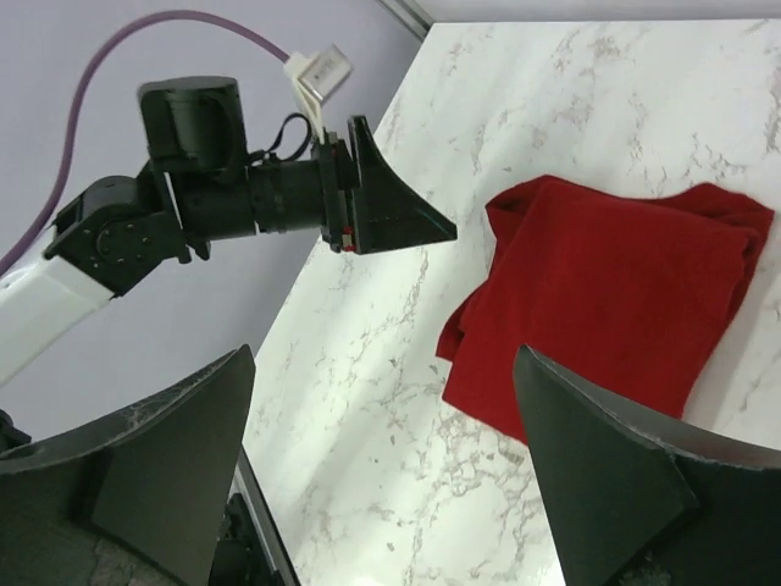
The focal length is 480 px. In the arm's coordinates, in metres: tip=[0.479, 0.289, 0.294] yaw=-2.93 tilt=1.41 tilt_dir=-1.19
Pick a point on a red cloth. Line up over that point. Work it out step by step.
Red cloth: at (625, 289)
Where the gripper would land: (665, 455)
Gap right in the image ≈ 0.011 m, ignoring height (the point only appears left of the landing spot because of the viewpoint)
Gap up in the image ≈ 0.112 m
Image right, in the arm's axes = (cos(yaw), sin(yaw)) = (cos(-2.93), sin(-2.93)) = (-0.978, -0.210)
Image up, in the arm's axes = (-sin(yaw), cos(yaw)) = (0.210, -0.978)
Move = gap right · image right + gap up · image up = 0.011 · (-0.978, -0.210) + 0.112 · (0.210, -0.978) = (0.013, -0.112) m
Goal = tip + move = (0.479, 0.289) + (0.013, -0.112) = (0.492, 0.177) m
Distance to move = √(0.013² + (-0.112)²) = 0.113 m
Already lined up (within 0.02 m)? 0.113 ≥ 0.02, so no
